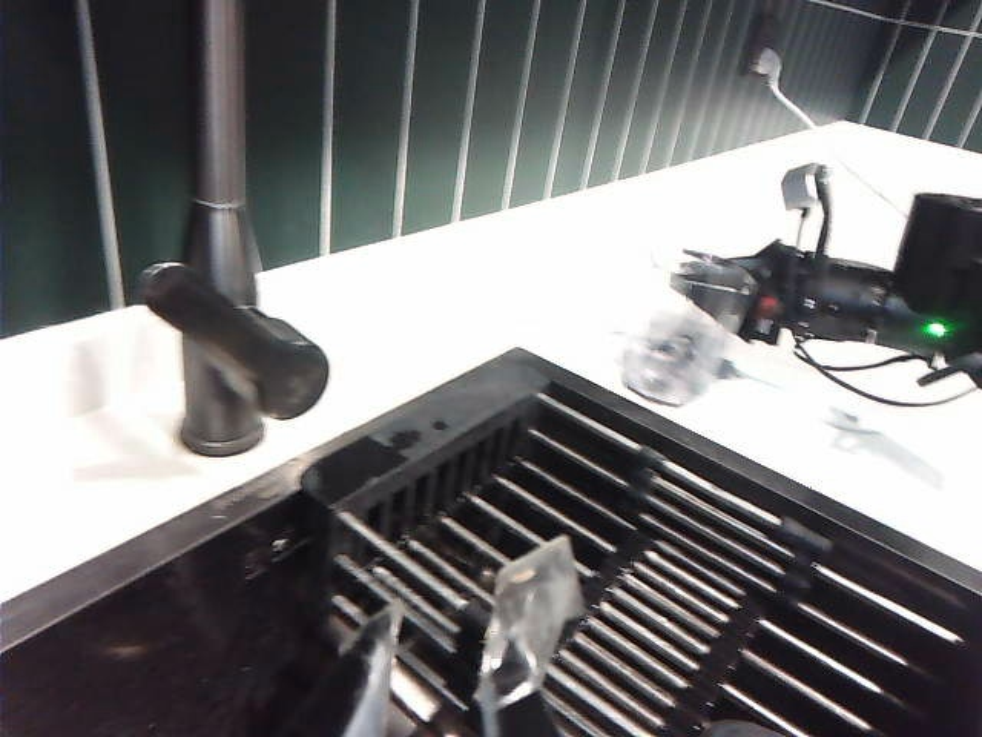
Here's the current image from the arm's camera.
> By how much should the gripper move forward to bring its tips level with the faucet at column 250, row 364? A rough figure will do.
0.21 meters
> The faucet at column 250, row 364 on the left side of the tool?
yes
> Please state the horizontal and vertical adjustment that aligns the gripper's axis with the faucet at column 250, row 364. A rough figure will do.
left 0.11 meters; down 0.07 meters
